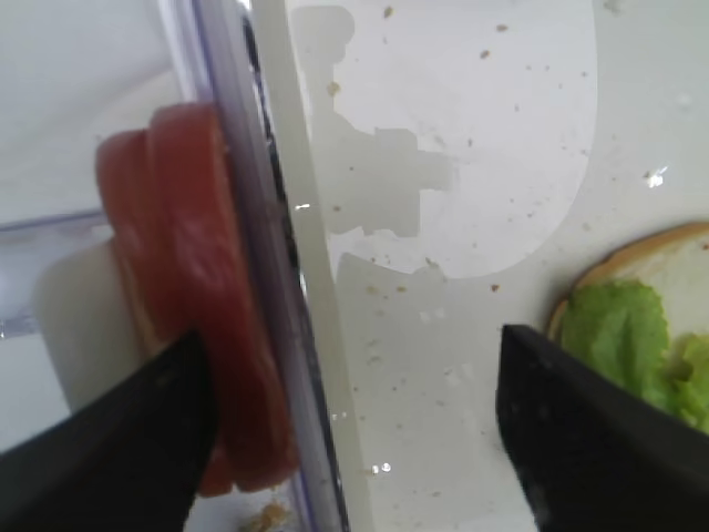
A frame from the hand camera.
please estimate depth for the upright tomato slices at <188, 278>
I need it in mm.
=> around 107 millimeters
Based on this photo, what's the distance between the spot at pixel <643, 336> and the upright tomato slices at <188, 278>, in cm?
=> around 13.1 centimeters
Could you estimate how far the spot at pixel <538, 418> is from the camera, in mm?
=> around 99 millimeters
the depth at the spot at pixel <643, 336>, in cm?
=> around 16.1 centimeters
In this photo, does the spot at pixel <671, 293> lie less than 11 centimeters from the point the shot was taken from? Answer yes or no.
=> no
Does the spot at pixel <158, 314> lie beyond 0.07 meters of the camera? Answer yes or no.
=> yes
